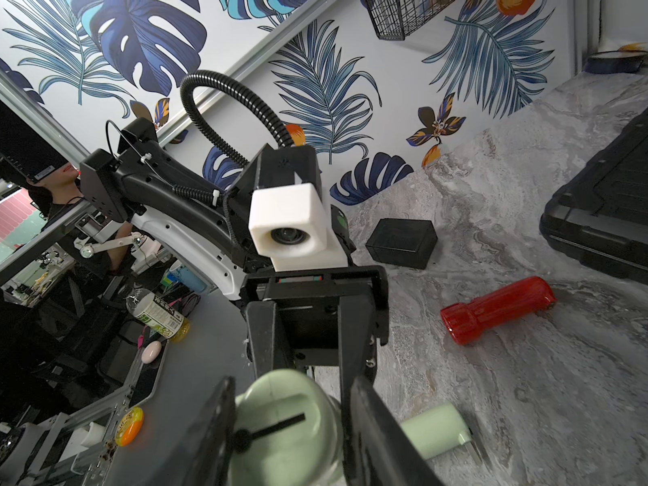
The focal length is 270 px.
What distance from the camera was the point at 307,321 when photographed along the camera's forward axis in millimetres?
178

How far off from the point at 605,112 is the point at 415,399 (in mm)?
569

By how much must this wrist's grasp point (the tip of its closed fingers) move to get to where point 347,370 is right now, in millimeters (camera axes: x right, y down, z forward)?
(21, 10, 43)

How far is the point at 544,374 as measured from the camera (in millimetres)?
330

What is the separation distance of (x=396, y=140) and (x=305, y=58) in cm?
29.1

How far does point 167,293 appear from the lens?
2.719 ft

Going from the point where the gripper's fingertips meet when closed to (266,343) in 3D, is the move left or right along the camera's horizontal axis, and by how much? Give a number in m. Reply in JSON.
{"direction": "left", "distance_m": 0.024}

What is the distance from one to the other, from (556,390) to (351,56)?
2.023ft

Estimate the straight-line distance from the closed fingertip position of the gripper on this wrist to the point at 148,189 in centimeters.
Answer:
30.2

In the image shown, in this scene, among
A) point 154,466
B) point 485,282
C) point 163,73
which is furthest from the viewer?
point 163,73

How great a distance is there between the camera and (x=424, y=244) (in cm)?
48.6

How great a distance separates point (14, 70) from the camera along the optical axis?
480mm

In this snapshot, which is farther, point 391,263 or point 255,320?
point 391,263

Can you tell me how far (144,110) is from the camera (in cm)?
56.3

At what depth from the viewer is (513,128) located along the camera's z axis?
616mm

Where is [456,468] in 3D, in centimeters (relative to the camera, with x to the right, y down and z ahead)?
(13.9, 22.5, 31.2)

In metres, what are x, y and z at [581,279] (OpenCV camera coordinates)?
(0.318, 0.042, 0.377)

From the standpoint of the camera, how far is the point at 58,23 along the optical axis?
1.501ft

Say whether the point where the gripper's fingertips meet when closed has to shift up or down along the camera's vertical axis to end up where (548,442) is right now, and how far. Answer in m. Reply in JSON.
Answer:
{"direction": "down", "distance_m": 0.133}

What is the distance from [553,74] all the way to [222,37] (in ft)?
2.445

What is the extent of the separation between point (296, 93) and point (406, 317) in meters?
0.497

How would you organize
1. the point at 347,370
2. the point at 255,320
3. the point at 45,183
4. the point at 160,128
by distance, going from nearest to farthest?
the point at 347,370 → the point at 255,320 → the point at 160,128 → the point at 45,183

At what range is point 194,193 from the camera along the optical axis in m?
0.301

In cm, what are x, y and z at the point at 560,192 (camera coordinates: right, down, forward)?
(29.8, -6.0, 37.9)

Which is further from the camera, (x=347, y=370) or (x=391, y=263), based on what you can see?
(x=391, y=263)

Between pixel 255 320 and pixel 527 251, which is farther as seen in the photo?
pixel 527 251

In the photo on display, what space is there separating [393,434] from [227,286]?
392 mm
